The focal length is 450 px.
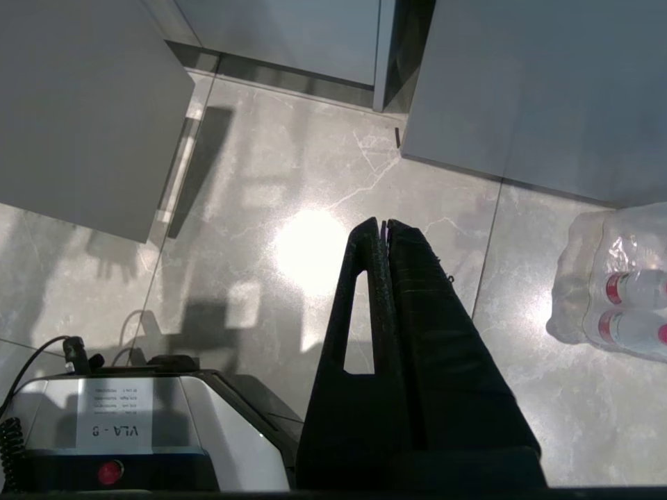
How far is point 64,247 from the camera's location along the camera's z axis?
2.848 feet

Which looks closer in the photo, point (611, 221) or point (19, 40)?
point (19, 40)

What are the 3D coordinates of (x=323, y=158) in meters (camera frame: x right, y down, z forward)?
(-0.018, -0.171, 0.843)

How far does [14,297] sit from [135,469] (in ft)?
1.64

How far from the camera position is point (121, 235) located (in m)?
0.70

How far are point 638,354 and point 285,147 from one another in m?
0.74

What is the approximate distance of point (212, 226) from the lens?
85.0 cm

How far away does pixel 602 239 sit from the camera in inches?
29.89

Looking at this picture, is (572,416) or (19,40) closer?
(19,40)

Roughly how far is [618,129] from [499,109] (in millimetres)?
144

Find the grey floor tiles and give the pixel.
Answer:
(264, 181)

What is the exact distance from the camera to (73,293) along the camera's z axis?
33.80 inches

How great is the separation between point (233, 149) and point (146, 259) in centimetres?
26.4

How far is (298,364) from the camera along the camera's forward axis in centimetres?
81.1

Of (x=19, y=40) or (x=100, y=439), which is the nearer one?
(x=19, y=40)

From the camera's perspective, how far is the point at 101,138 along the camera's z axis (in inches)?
24.03

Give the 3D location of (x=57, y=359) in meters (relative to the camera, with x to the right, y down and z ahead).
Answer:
(-0.515, 0.205, 0.849)

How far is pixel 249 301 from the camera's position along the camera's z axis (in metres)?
0.83
